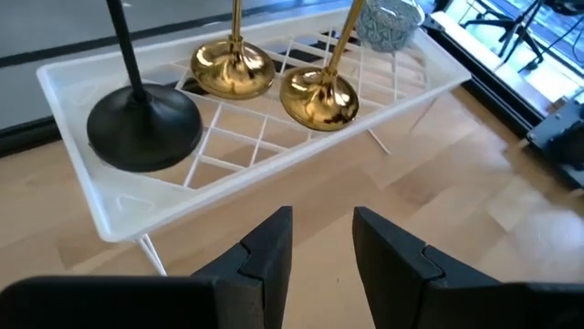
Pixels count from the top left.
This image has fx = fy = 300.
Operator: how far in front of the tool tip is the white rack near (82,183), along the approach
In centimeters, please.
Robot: Approximately 5.1 cm.
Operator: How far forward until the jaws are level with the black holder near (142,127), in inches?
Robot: Approximately 3.0 in.
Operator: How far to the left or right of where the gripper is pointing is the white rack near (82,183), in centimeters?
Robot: Left by 12.7 cm.
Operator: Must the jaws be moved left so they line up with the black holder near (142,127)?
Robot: Yes.
